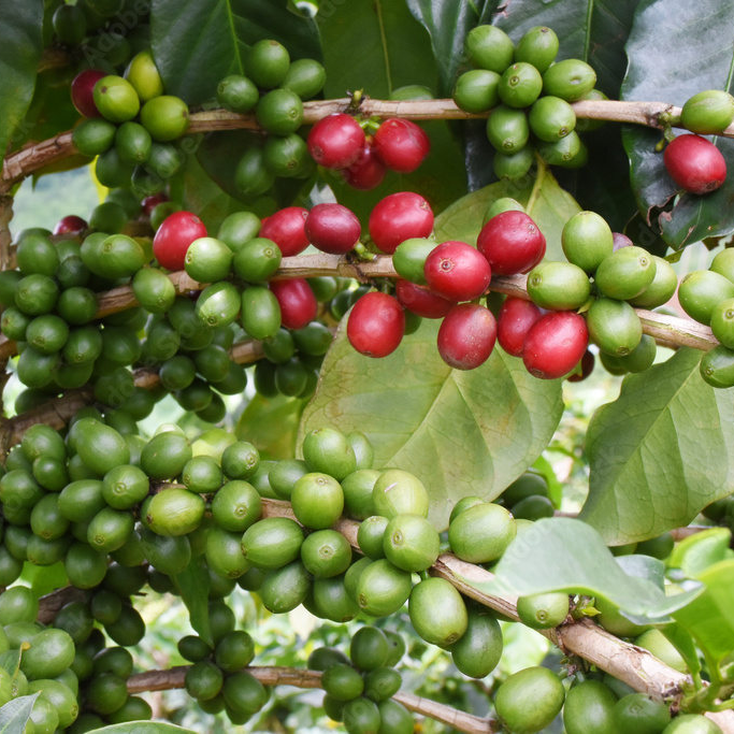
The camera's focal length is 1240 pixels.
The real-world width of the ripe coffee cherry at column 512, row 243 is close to 1.4cm.
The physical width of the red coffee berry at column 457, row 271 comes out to 1.4cm.
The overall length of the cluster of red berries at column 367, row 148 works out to 3.0cm.
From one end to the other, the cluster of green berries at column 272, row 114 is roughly 3.7cm.
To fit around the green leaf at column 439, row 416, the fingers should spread 6.0cm.
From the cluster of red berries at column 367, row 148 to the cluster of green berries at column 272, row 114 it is 2.6cm.
